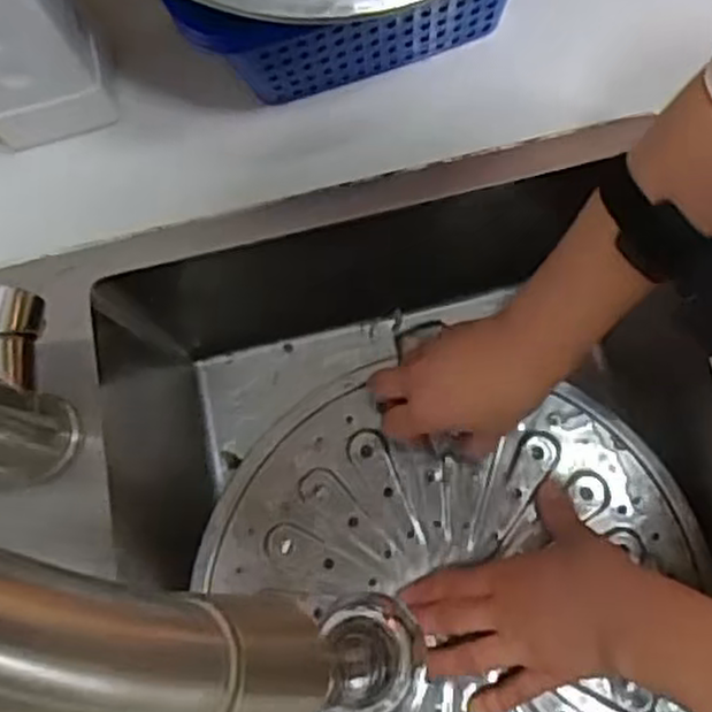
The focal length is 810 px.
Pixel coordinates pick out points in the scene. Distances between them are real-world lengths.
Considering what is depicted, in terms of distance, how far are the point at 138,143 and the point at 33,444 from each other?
195 mm

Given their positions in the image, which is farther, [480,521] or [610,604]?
[480,521]

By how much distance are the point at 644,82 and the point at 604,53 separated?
3.9cm

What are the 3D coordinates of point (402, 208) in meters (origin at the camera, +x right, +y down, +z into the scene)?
(0.030, -0.097, 0.511)

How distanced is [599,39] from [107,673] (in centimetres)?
52.8

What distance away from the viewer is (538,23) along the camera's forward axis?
540mm

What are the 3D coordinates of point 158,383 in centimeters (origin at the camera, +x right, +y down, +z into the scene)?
(-15.3, 1.5, 66.1)

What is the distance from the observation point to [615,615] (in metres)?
0.436

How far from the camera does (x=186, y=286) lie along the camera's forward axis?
0.558m

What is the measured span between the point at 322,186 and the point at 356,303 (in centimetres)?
15.8

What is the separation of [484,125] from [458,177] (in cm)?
4.2

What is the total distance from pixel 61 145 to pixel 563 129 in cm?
32.7

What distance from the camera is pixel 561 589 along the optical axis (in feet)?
1.551

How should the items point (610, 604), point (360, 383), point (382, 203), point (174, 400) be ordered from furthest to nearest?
1. point (174, 400)
2. point (360, 383)
3. point (382, 203)
4. point (610, 604)

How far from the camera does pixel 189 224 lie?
20.42 inches

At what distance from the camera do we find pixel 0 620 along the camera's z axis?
0.122 m

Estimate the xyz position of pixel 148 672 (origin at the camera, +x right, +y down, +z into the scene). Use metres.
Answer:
(-0.032, 0.048, 0.140)

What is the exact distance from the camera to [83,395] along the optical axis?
24.05 inches

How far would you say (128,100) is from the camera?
52.5 cm

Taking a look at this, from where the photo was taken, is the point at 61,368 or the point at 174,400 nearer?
the point at 61,368

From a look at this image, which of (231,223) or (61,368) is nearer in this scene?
(231,223)

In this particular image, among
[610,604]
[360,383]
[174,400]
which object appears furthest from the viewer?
[174,400]

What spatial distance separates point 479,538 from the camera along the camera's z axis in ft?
1.833
